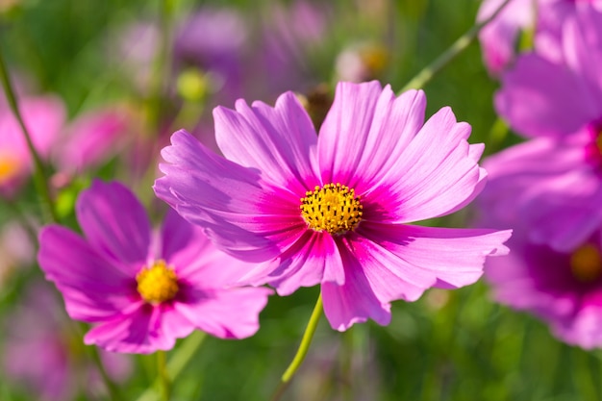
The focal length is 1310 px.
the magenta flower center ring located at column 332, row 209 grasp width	14 mm
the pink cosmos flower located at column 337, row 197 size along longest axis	79 mm
